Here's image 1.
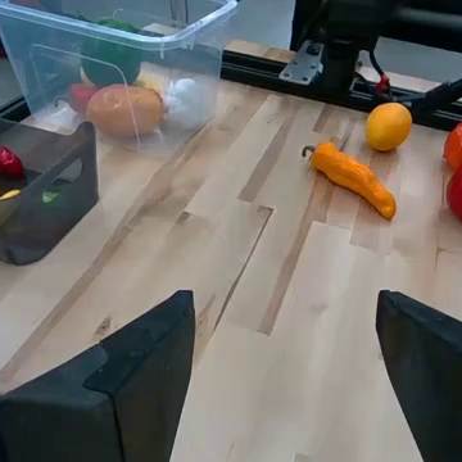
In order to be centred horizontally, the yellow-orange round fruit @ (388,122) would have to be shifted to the left.
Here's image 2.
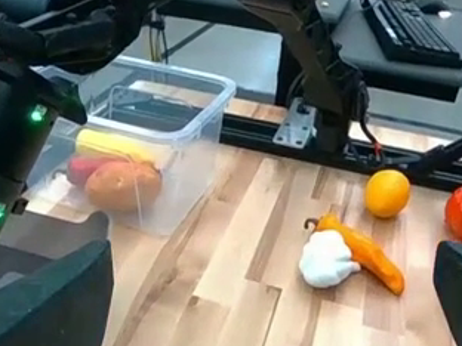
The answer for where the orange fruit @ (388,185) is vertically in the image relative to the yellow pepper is up.
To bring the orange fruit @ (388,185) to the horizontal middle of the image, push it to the left.
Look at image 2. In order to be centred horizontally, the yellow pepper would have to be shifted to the left.
